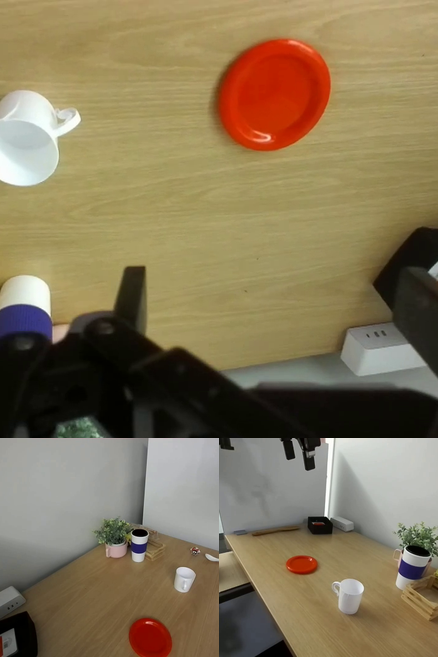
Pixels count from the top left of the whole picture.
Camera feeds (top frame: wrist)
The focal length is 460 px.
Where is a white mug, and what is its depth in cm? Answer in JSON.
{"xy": [22, 134], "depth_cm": 44.3}
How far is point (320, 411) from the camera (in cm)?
8.9
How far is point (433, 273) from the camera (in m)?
0.754
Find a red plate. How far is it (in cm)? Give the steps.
Pixel: (275, 94)
Edges: (230, 137), (317, 50)
Apparent size = √((317 - 230)² + (137 - 50)²) = 123 px
Real size ≈ 13.4 cm
Distance from the camera = focal length · real size / apparent size = 460 · 13.4 / 123 = 50.1 cm
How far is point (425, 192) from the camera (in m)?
0.680
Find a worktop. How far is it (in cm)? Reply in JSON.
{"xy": [163, 213], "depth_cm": 61.5}
